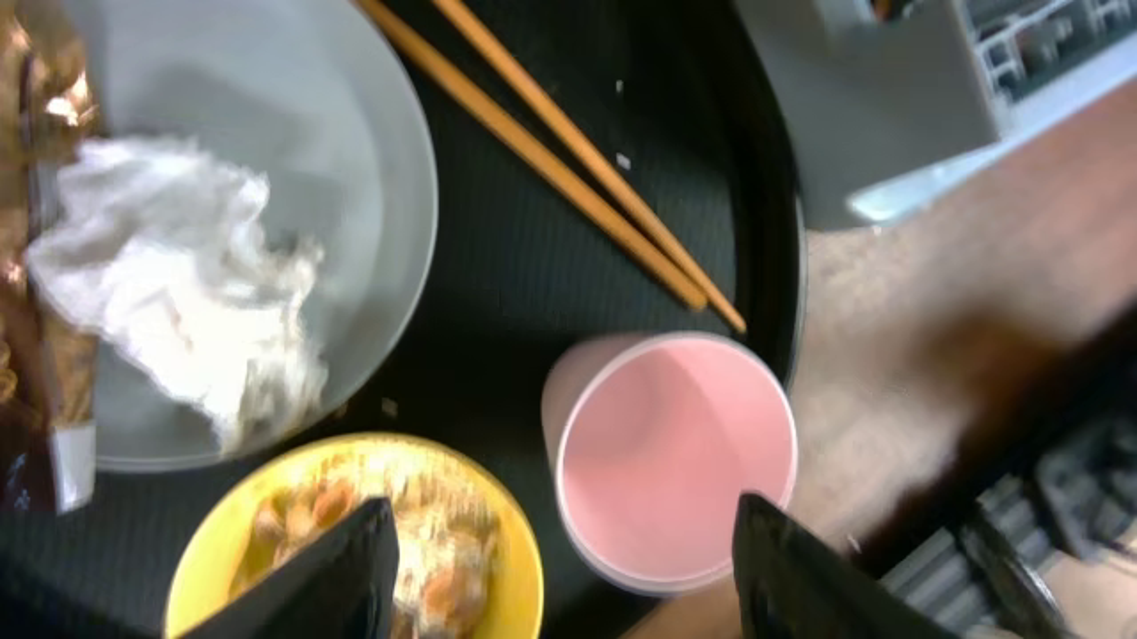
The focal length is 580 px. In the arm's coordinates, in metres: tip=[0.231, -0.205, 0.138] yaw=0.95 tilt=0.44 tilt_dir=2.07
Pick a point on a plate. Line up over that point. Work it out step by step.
Plate: at (262, 77)
Where the gripper would land: (495, 376)
Gap right in the image ~ -0.086 m
Gap up in the image ~ 0.114 m
Image right, in the arm's axes = (cos(yaw), sin(yaw)) = (cos(0.95), sin(0.95)) = (0.582, 0.813)
Image up, in the arm's axes = (-sin(yaw), cos(yaw)) = (-0.813, 0.582)
Move = gap right * image right + gap up * image up = -0.086 * (0.582, 0.813) + 0.114 * (-0.813, 0.582) = (-0.143, -0.004) m
Target = tip + move = (0.231, -0.205) + (-0.143, -0.004) = (0.088, -0.209) m
Distance to move = sqrt((-0.143)**2 + (-0.004)**2) = 0.143 m
Lined up before moving (within 0.02 m)? 0.143 >= 0.02, so no
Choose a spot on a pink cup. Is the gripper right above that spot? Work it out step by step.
Pink cup: at (665, 407)
Where the gripper would land: (495, 376)
Gap right in the image ~ 0.068 m
Gap up in the image ~ -0.011 m
Image right, in the arm's axes = (cos(yaw), sin(yaw)) = (cos(0.95), sin(0.95)) = (0.582, 0.813)
Image up, in the arm's axes = (-sin(yaw), cos(yaw)) = (-0.813, 0.582)
Move = gap right * image right + gap up * image up = 0.068 * (0.582, 0.813) + (-0.011) * (-0.813, 0.582) = (0.049, 0.049) m
Target = tip + move = (0.231, -0.205) + (0.049, 0.049) = (0.280, -0.156) m
Distance to move = sqrt(0.049**2 + 0.049**2) = 0.069 m
Lined up (within 0.02 m)? 0.069 >= 0.02, so no
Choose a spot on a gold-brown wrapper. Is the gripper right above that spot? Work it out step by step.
Gold-brown wrapper: at (48, 109)
Where the gripper would land: (495, 376)
Gap right in the image ~ -0.144 m
Gap up in the image ~ 0.094 m
Image right, in the arm's axes = (cos(yaw), sin(yaw)) = (cos(0.95), sin(0.95)) = (0.582, 0.813)
Image up, in the arm's axes = (-sin(yaw), cos(yaw)) = (-0.813, 0.582)
Move = gap right * image right + gap up * image up = -0.144 * (0.582, 0.813) + 0.094 * (-0.813, 0.582) = (-0.160, -0.062) m
Target = tip + move = (0.231, -0.205) + (-0.160, -0.062) = (0.071, -0.267) m
Distance to move = sqrt((-0.160)**2 + (-0.062)**2) = 0.172 m
Lined up (within 0.02 m)? 0.172 >= 0.02, so no
